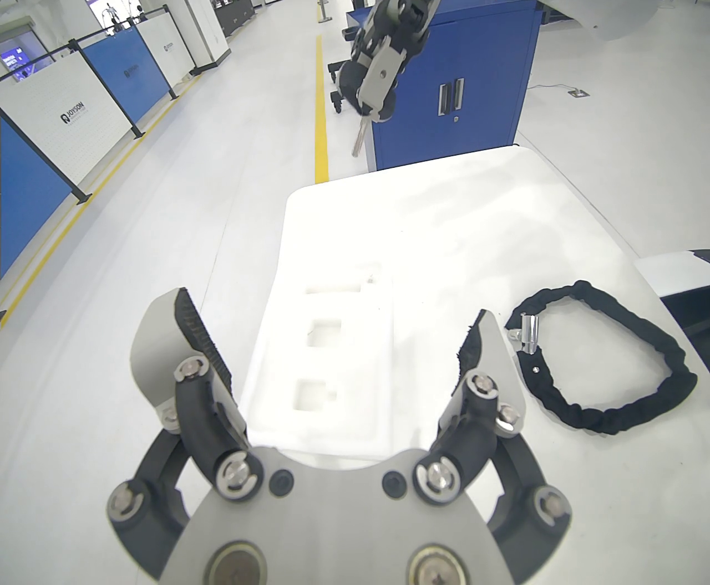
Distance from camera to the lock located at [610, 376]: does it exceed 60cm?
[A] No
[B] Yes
[A]
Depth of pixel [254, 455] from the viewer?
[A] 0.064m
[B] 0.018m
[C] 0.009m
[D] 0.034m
[A]
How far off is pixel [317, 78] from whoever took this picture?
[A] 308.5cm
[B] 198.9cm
[A]
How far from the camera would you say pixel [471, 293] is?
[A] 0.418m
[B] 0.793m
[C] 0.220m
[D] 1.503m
[A]
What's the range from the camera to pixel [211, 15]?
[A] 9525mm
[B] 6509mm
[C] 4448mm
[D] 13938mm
[C]
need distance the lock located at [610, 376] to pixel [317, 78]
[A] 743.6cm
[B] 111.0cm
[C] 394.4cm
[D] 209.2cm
[C]
